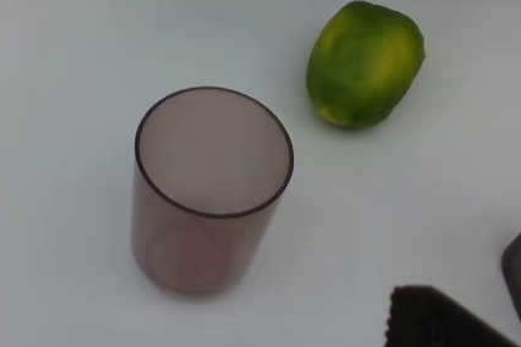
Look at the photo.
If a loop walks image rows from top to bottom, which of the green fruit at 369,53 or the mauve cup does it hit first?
The green fruit
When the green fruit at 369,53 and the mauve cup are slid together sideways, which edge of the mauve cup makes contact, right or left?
Right
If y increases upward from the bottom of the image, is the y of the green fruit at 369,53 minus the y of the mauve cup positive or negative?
Positive
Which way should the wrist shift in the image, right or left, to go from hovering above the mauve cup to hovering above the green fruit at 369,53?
Right
